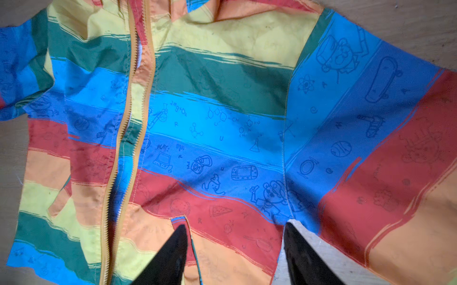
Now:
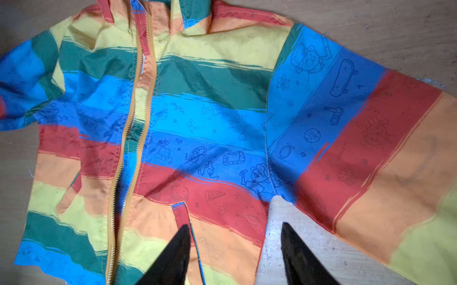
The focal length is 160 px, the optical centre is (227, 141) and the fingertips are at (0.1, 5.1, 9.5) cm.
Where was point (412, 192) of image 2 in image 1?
out of view
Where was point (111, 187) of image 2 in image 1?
[104, 196]
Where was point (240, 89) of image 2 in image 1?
[254, 90]
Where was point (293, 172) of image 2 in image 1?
[316, 192]
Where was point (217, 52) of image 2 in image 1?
[227, 44]
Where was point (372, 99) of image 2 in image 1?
[423, 107]
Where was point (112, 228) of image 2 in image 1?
[106, 239]
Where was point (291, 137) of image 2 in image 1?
[315, 150]
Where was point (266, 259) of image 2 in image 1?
out of view
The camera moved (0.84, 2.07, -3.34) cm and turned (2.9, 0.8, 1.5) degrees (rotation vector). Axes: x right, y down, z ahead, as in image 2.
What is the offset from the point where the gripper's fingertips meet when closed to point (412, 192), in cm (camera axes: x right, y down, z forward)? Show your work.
In image 1: out of view, so can't triangulate
Depth ≈ 17.0 cm
Right of the camera ≈ 19.7 cm
Down from the camera ≈ 5.0 cm
From the fingertips = (right, down, depth) - fingertips = (19.7, 5.0, 17.0) - (0.1, 5.1, 9.5) = (19.6, -0.1, 7.5) cm
Between the fingers? no
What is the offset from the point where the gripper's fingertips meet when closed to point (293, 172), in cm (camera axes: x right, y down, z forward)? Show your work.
In image 1: (316, 192)
Lens distortion: small
Corrected for the turn = (316, 192) rotated by (-2.9, -0.8, -1.5) degrees = (316, 198)
Shift in y = 198 - 172 = 26 px
Pixels from centre = 198 - 141 = 57 px
Depth = (focal length * move down - pixels from centre * move ahead) / shift = (160 * 2.07 - 57 * (-3.34)) / 26 = (331.2 - (-190.38)) / 26 = 521.58 / 26 = 20.1 cm
Right of the camera ≈ 8.3 cm
Down from the camera ≈ 3.6 cm
From the fingertips = (right, down, depth) - fingertips = (8.3, 3.6, 20.1) - (0.1, 5.1, 9.5) = (8.2, -1.5, 10.6) cm
Between the fingers? no
